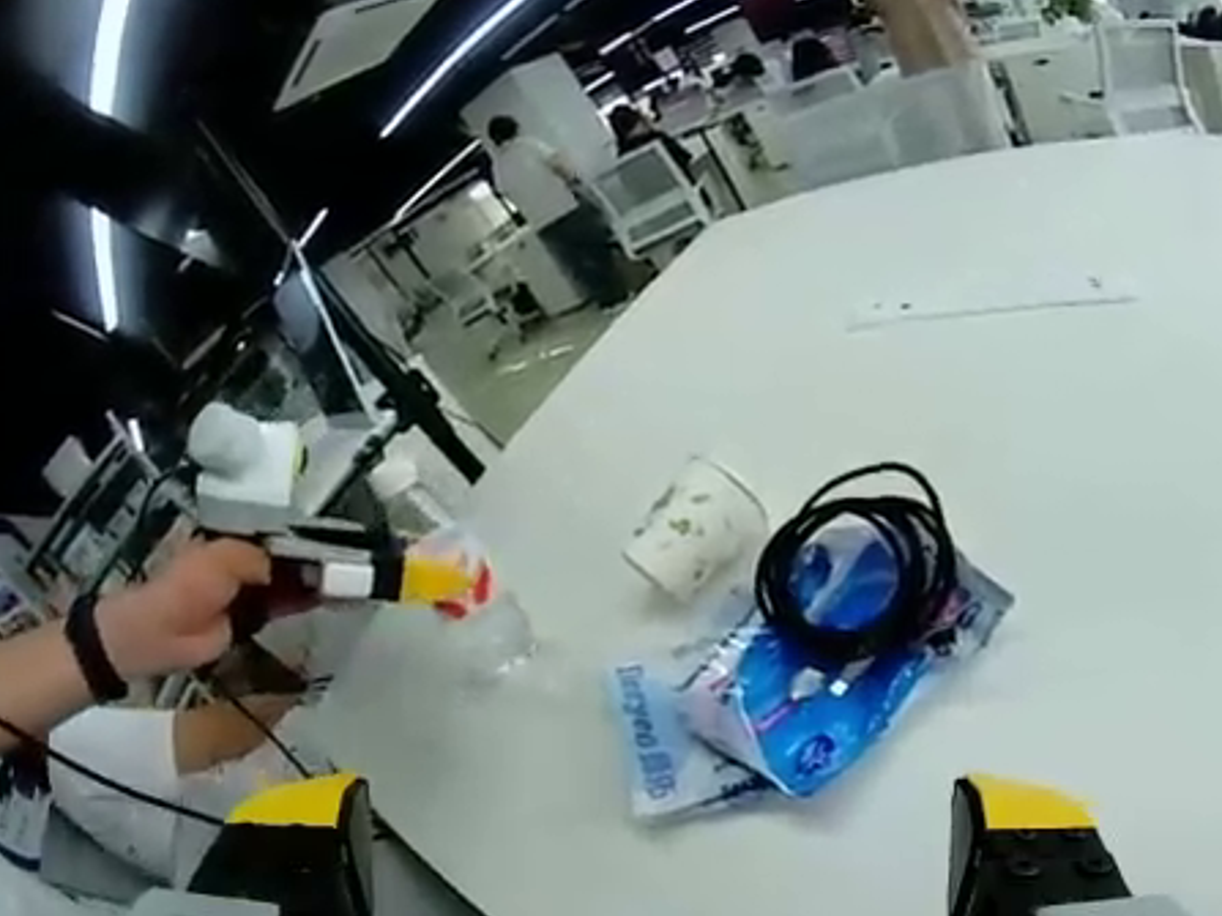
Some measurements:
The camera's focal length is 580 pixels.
the cup real width ... 5.8 centimeters
the bottle at (493, 638) depth value ... 40.1 centimeters
max dimension of the cup ... 8.2 centimeters
the cup at (706, 518) to the bottle at (493, 638) straight line ... 17.6 centimeters
the cup camera range ... 35.2 centimeters
